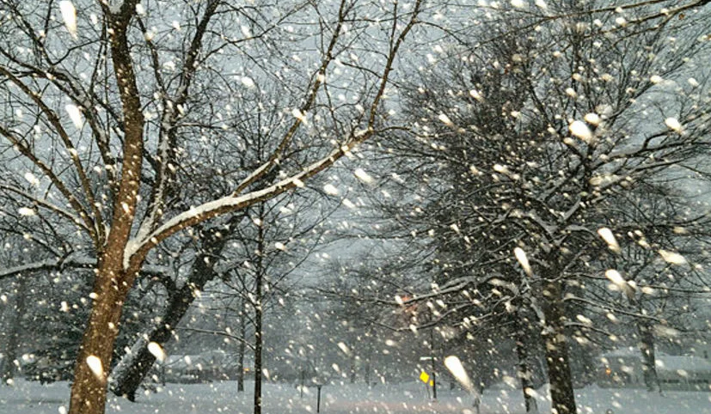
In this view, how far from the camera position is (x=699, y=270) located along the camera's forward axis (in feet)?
33.5

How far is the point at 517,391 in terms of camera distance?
42725 millimetres

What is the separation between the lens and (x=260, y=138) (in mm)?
11903

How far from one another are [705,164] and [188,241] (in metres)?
11.3

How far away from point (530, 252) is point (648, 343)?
2217cm

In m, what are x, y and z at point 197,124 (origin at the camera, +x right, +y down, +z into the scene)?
(-2.43, -1.26, 6.75)

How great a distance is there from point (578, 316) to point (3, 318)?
38.6 metres

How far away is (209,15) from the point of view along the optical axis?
718 cm

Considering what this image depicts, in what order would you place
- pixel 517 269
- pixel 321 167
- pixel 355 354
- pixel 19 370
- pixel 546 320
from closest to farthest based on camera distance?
pixel 321 167, pixel 546 320, pixel 517 269, pixel 19 370, pixel 355 354

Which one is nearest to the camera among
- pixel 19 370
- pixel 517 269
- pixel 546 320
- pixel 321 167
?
pixel 321 167

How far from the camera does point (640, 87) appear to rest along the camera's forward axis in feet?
35.8

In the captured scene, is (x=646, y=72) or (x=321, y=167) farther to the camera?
(x=646, y=72)

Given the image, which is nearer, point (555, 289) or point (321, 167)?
point (321, 167)

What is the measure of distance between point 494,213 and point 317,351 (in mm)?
67087

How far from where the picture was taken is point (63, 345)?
58.4 feet

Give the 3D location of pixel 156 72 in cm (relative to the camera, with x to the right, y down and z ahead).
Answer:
(-317, -212, 697)

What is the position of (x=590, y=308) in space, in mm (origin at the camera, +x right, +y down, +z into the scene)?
(5748, 2582, 12034)

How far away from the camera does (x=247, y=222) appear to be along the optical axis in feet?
47.6

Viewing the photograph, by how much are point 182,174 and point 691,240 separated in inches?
469

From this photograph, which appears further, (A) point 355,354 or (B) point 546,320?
(A) point 355,354

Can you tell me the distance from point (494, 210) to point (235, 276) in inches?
309

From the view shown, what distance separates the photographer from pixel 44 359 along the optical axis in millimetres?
18750

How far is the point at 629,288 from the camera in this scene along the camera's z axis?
33.6 ft
